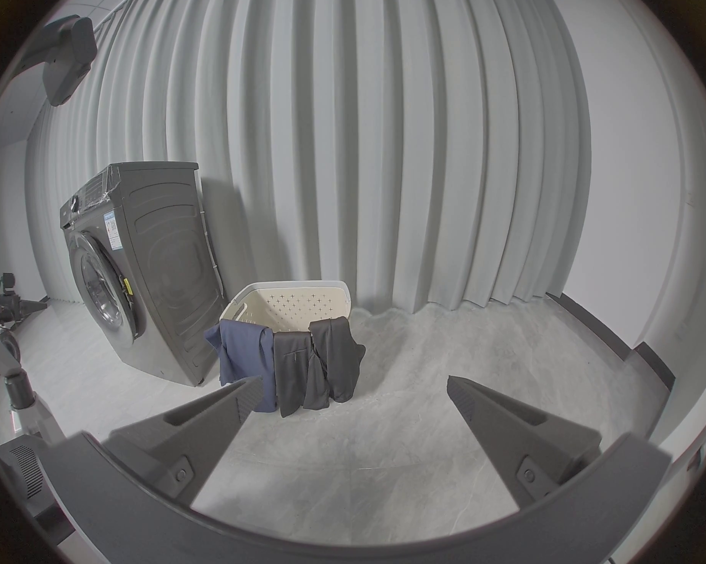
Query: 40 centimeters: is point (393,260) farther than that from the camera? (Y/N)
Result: Y
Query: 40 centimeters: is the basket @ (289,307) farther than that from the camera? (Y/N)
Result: Y
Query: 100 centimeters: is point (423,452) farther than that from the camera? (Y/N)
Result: N
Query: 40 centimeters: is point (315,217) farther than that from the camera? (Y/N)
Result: Y
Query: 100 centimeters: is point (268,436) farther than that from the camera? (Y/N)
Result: N
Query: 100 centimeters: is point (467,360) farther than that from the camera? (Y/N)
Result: N
